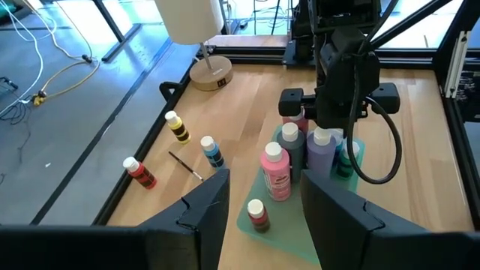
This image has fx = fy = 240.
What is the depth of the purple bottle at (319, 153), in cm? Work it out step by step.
True size ≈ 4.5 cm
Opposite edges: (307, 153), (334, 153)
Size in pixels = 334 - 307 = 27 px
Distance from the camera = focal length · true size / size in pixels = 240 · 4.5 / 27 = 40.0 cm
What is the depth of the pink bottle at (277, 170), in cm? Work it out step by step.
True size ≈ 4.5 cm
Opposite edges: (264, 172), (289, 170)
Size in pixels = √((289 - 264)² + (172 - 170)²) = 25 px
Distance from the camera = focal length · true size / size in pixels = 240 · 4.5 / 25 = 43.2 cm
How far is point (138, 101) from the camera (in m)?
2.17
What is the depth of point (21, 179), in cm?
183.7
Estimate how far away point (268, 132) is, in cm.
62.7
